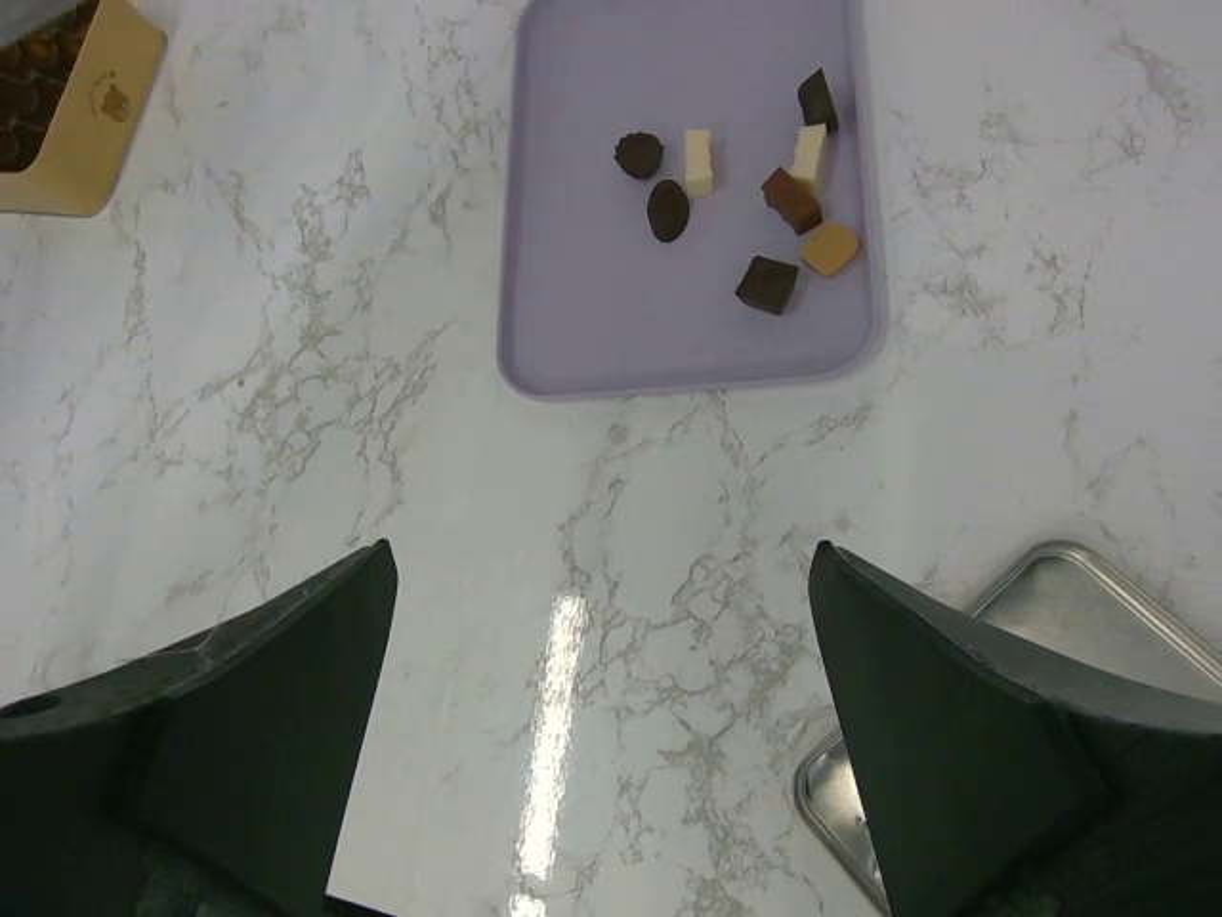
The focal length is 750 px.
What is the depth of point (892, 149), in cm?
43.0
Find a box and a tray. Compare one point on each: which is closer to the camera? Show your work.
Box: at (69, 180), depth ≈ 58.0 cm
Tray: at (608, 310), depth ≈ 45.3 cm
Depths: 45.3 < 58.0
Closer: tray
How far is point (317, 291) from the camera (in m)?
0.524
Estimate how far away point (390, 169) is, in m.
0.533
